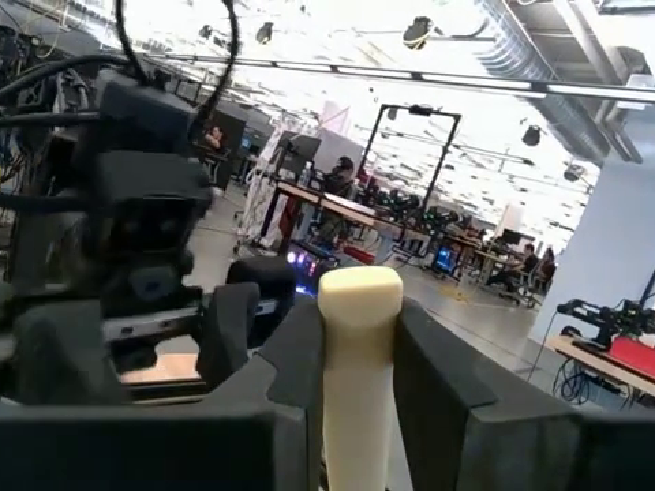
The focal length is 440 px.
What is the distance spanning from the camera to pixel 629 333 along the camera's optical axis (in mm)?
2380

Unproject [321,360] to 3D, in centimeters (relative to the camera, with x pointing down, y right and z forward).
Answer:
(2.2, -0.1, 8.3)

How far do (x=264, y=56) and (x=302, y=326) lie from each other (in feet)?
20.238

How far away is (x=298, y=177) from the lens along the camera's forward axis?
4.206m

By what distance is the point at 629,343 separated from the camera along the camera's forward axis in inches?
86.71

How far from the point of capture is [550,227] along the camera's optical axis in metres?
5.563

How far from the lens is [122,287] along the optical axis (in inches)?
8.29

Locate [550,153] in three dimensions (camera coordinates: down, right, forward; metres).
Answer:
(-1.114, 2.691, 5.397)

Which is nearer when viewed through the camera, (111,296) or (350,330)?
(350,330)

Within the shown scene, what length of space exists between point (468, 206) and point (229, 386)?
5994 mm

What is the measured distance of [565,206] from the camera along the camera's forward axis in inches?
216.38

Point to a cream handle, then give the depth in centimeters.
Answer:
(356,368), 9.5 centimeters

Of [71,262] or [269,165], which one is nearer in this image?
[71,262]

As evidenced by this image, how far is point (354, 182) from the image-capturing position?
4.077m

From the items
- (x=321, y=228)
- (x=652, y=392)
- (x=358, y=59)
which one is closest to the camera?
(x=652, y=392)

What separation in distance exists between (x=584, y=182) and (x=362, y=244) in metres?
3.321

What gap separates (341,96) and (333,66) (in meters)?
0.375

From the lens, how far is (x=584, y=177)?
5.382 metres
